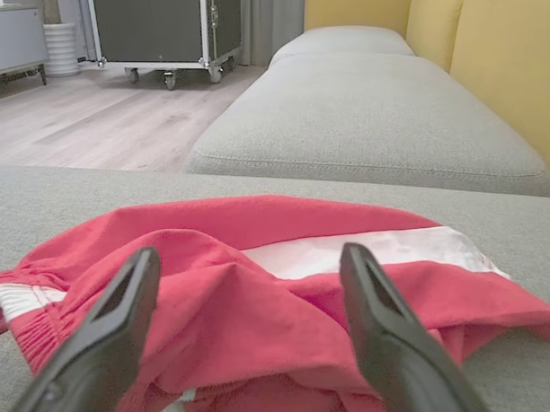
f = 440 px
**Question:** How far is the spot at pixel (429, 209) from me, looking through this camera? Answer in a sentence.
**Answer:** Its depth is about 0.42 meters.

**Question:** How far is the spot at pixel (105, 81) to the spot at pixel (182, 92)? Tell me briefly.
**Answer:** Around 0.76 meters, point to point.

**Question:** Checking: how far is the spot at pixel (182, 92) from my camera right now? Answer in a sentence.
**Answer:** I'd estimate 2.70 meters.

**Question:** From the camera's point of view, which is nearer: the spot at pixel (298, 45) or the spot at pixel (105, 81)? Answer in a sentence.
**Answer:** The spot at pixel (298, 45) is closer to the camera.

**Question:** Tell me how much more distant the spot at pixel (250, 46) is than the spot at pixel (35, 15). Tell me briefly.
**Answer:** Something like 0.96 meters.

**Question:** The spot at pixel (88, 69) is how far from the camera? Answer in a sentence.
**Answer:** It's 3.49 meters away.

